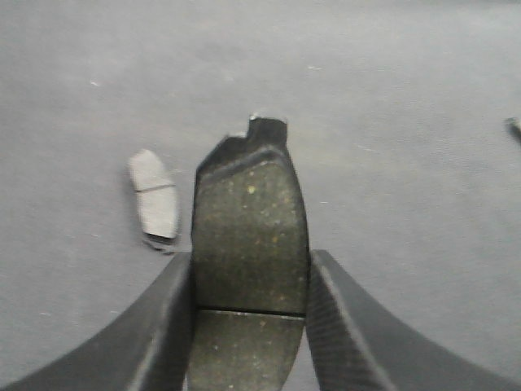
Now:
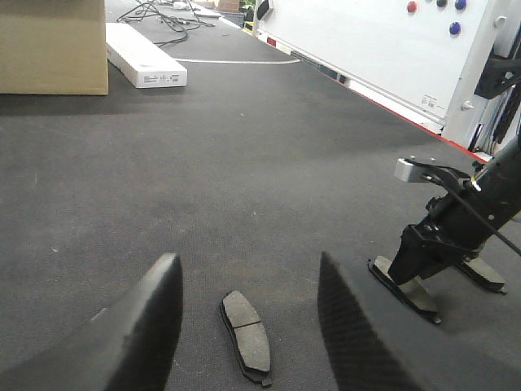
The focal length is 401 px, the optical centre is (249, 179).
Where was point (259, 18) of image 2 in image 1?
out of view
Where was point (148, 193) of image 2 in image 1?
[194, 31]
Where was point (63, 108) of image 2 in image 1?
out of view
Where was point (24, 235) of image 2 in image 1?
[62, 63]
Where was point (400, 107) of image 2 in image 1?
out of view
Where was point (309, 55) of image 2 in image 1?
out of view
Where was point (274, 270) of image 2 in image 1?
[326, 131]
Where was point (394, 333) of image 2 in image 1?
on the gripper
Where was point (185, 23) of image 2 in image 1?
out of view
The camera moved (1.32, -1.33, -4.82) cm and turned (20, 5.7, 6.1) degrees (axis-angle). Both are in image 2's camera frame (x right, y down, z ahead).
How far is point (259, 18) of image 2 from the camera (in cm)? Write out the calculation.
Same point in image 1: out of view, so can't triangulate
Estimated depth ≈ 190.1 cm
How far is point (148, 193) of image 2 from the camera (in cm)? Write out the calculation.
Same point in image 1: (194, 31)
Lens distortion: small
Without the rotation = (194, 31) rotated by (-20, -5.7, -6.1) degrees = (149, 184)
Disparity in y = 184 − 193 = -9 px, too small to triangulate
Estimated depth ≈ 64.2 cm
